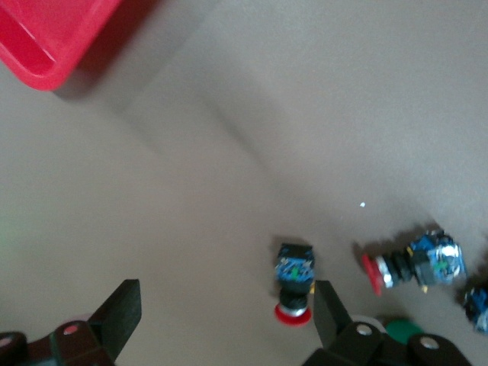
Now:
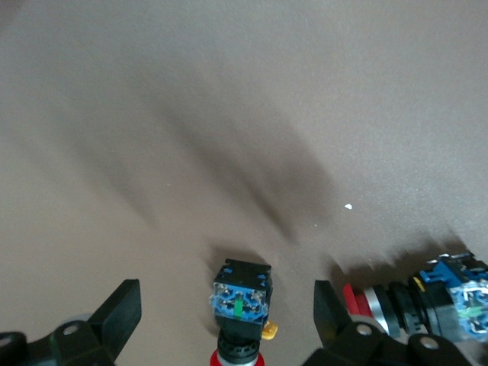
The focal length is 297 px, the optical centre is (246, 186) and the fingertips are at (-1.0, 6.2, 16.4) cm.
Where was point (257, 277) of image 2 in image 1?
[305, 253]
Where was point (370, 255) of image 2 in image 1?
[378, 235]
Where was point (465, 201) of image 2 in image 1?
[437, 197]
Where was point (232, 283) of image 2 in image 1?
[290, 257]
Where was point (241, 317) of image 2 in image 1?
[296, 279]
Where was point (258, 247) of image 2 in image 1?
[303, 234]
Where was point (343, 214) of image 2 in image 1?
[359, 210]
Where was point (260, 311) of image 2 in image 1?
[308, 274]
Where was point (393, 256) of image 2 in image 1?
[393, 234]
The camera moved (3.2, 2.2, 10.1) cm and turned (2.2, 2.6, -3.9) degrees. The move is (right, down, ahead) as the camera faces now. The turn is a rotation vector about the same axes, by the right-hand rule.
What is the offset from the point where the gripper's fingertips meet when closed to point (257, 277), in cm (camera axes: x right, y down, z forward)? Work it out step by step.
Same point in image 1: (305, 253)
Lens distortion: small
Corrected for the turn = (305, 253) rotated by (-2.2, -2.6, 3.9) degrees = (287, 268)
Parallax in x = 287 - 257 = 30 px
Pixels from centre = 287 - 246 = 41 px
Depth = (focal length × move right - pixels from centre × move ahead) / parallax = (297 × 3.2 - 41 × 10.1) / 30 = (950.4 - 414.1) / 30 = 536.3 / 30 = 17.9 cm
Right of the camera = (x - centre x) × depth / focal length = (257 - 246) × 17.9 / 297 = 0.7 cm
Down from the camera = (y - centre y) × depth / focal length = (277 - 186) × 17.9 / 297 = 5.5 cm
Offset = (right, down, depth) - fingertips = (0.7, 5.5, 17.9) - (-1.0, 6.2, 16.4) = (1.7, -0.7, 1.5) cm
Is that point where the fingertips would close? no
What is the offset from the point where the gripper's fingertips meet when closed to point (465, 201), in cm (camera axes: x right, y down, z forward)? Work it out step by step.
Same point in image 1: (437, 197)
Lens distortion: small
Corrected for the turn = (437, 197) rotated by (-2.2, -2.6, 3.9) degrees = (417, 220)
Parallax in x = 417 - 465 = -48 px
Pixels from centre = 417 - 246 = 171 px
Depth = (focal length × move right - pixels from centre × move ahead) / parallax = (297 × 3.2 - 171 × 10.1) / (-48) = (950.4 - 1727.1) / (-48) = -776.7 / (-48) = 16.2 cm
Right of the camera ≈ 12.1 cm
Down from the camera ≈ 0.9 cm
Offset = (right, down, depth) - fingertips = (12.1, 0.9, 16.2) - (-1.0, 6.2, 16.4) = (13.1, -5.3, -0.2) cm
Is that point where the fingertips would close? no
